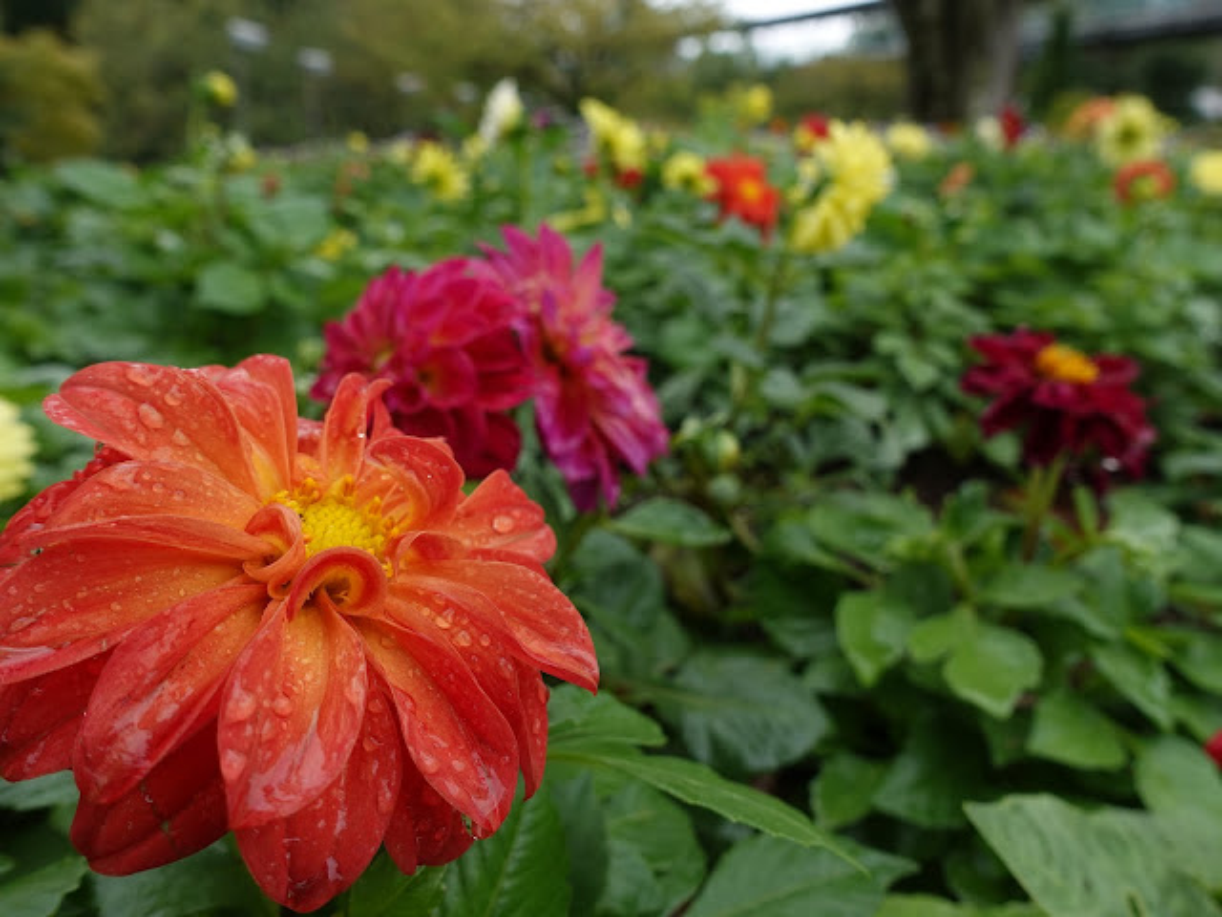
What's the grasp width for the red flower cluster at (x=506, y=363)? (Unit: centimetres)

9.4 centimetres

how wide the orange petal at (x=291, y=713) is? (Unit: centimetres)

2.5 centimetres

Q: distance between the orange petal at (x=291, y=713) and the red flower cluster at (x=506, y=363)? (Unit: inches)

5.2 inches

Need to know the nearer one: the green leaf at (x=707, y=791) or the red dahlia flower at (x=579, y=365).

the green leaf

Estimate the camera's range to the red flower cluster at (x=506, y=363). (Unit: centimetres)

31.4 centimetres

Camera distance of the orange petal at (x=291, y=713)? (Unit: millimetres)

207 millimetres

